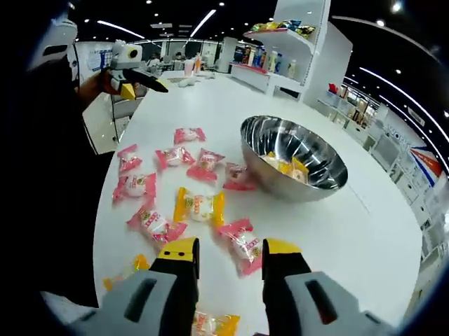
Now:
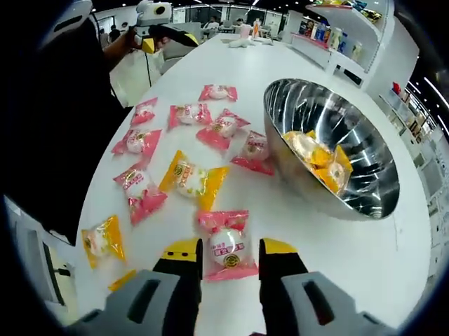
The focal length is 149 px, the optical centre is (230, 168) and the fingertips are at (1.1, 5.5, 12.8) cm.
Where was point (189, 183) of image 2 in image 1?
[202, 210]
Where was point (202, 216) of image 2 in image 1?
[220, 231]
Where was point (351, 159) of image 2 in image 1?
[305, 164]
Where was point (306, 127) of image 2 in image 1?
[267, 150]
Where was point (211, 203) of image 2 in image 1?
[221, 220]
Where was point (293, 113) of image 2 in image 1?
[258, 143]
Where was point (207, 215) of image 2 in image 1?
[222, 229]
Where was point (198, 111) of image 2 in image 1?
[182, 153]
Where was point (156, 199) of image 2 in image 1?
[178, 230]
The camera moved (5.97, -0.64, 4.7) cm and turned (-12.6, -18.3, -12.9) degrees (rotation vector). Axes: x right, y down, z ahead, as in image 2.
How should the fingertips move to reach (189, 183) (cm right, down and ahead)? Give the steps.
Same point in image 1: (202, 210)
Lens distortion: small
Corrected for the turn = (202, 210) rotated by (12.6, 18.3, 12.9) degrees = (245, 174)
Parallax in x = 245 - 189 = 56 px
Pixels from centre = 245 - 230 = 15 px
Depth = (focal length * move right - pixels from centre * move ahead) / parallax = (149 * 5.97 - 15 * 4.7) / 56 = (889.53 - 70.5) / 56 = 819.03 / 56 = 14.6 cm
Right of the camera ≈ -4.2 cm
Down from the camera ≈ 1.5 cm
Offset = (right, down, depth) - fingertips = (-4.2, 1.5, 14.6) - (1.1, 5.5, 12.8) = (-5.3, -4.0, 1.8) cm
Between the fingers? no
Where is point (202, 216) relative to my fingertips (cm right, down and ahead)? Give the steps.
Same point in image 1: (220, 231)
Lens distortion: small
Corrected for the turn = (220, 231) rotated by (12.6, 18.3, 12.9) degrees = (257, 198)
Parallax in x = 257 - 202 = 55 px
Pixels from centre = 257 - 230 = 27 px
Depth = (focal length * move right - pixels from centre * move ahead) / parallax = (149 * 5.97 - 27 * 4.7) / 55 = (889.53 - 126.9) / 55 = 762.63 / 55 = 13.9 cm
Right of the camera ≈ -2.8 cm
Down from the camera ≈ 4.7 cm
Offset = (right, down, depth) - fingertips = (-2.8, 4.7, 13.9) - (1.1, 5.5, 12.8) = (-3.9, -0.8, 1.1) cm
Between the fingers? maybe
